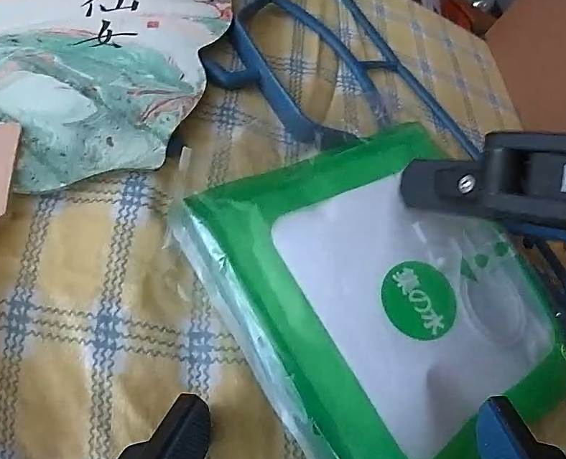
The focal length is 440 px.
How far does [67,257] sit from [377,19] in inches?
9.27

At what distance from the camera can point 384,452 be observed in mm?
118

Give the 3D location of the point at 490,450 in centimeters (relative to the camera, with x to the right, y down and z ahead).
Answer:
(4.7, 5.1, 8.6)

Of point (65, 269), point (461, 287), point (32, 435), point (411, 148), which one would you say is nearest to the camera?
point (32, 435)

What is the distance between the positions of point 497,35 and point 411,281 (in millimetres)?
277

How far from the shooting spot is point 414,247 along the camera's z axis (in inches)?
6.03

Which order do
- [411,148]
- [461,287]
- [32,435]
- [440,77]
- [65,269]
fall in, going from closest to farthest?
[32,435] < [65,269] < [461,287] < [411,148] < [440,77]

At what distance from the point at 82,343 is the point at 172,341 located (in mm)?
27

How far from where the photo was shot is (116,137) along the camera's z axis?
0.15 m

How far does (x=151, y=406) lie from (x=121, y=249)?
5.0 centimetres

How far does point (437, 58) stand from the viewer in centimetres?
27.1

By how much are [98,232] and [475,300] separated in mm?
133

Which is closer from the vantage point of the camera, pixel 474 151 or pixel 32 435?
pixel 32 435

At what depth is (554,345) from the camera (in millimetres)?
153

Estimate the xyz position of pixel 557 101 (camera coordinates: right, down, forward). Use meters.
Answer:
(0.175, -0.091, 0.244)

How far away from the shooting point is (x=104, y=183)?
14.3 cm

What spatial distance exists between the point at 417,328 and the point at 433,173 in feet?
0.17

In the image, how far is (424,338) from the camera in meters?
0.14

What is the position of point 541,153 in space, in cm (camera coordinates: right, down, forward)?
(5.7, -1.9, 8.7)

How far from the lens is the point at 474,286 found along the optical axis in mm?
152

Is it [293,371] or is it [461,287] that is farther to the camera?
[461,287]

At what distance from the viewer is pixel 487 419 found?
0.295 feet

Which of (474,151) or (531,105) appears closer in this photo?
(474,151)
